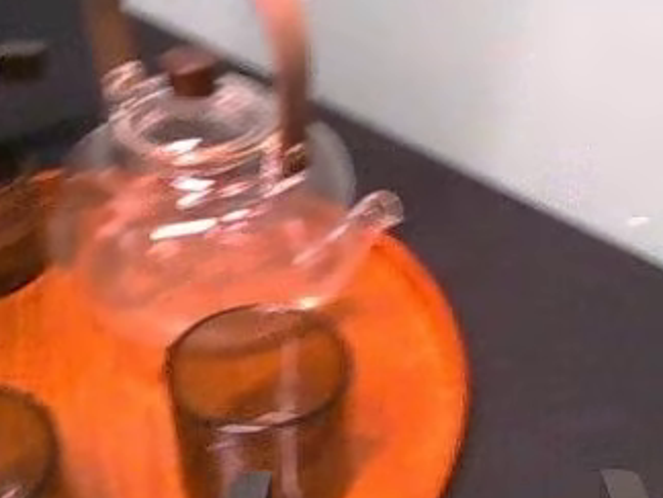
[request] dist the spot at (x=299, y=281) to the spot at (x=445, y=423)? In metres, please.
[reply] 0.087 metres
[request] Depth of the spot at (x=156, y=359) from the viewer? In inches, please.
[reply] 14.7 inches
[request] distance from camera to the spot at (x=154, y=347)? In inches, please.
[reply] 15.0 inches
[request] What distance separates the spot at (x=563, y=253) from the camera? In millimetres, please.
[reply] 446 millimetres
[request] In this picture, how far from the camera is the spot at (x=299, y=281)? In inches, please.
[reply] 13.9 inches
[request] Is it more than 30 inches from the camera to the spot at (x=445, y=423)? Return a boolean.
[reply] false
